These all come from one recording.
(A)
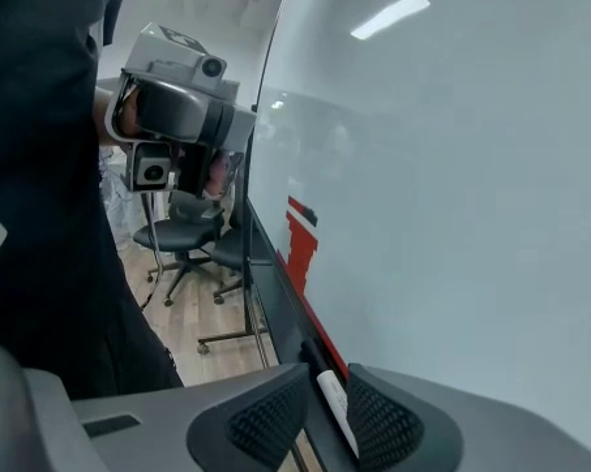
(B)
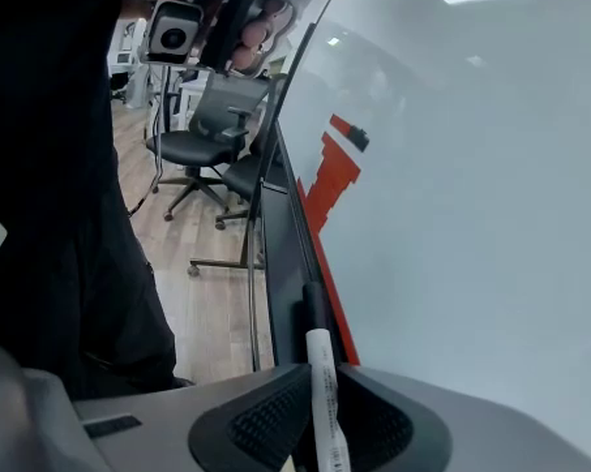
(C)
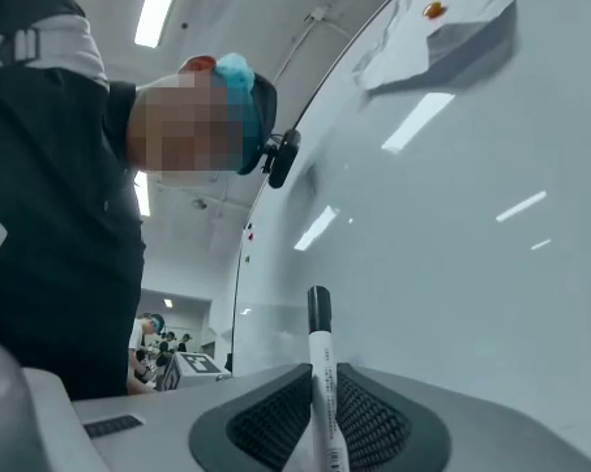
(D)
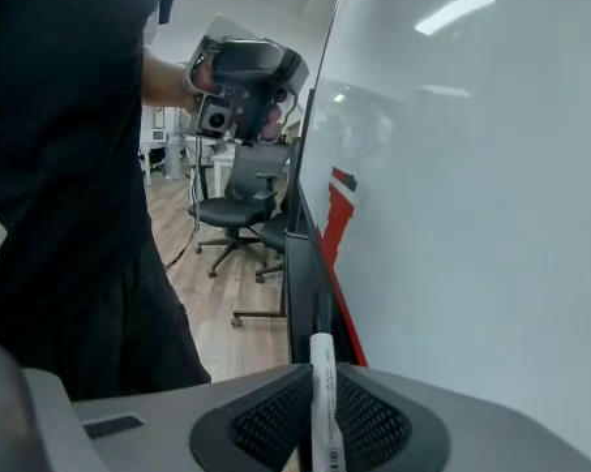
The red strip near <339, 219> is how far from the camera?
229 mm.
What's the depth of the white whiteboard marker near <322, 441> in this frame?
73 mm.
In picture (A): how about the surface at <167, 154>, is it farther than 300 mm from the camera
Nope.
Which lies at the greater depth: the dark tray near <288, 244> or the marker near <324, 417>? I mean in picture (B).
The dark tray.
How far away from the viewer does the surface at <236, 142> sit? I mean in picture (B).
1192 mm.
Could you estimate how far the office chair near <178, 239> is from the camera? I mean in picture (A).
1201 mm.
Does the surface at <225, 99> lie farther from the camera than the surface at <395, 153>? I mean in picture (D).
Yep.
